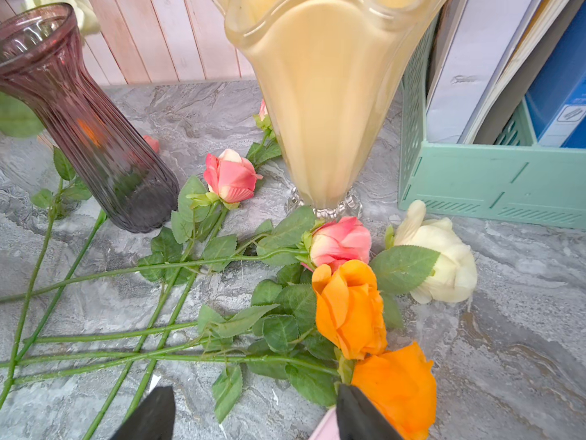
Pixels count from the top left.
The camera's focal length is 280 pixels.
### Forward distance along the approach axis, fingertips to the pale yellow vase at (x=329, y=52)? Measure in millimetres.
109 mm.

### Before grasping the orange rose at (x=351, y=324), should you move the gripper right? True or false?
True.

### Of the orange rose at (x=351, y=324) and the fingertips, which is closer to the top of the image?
The orange rose at (x=351, y=324).

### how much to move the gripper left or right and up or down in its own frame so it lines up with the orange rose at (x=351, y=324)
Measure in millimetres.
Right by 71 mm; down by 61 mm.

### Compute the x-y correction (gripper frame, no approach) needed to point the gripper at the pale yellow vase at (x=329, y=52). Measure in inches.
Right by 1.4 in; up by 4.2 in.

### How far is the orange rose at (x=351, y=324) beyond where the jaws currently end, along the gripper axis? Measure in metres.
0.103 m.

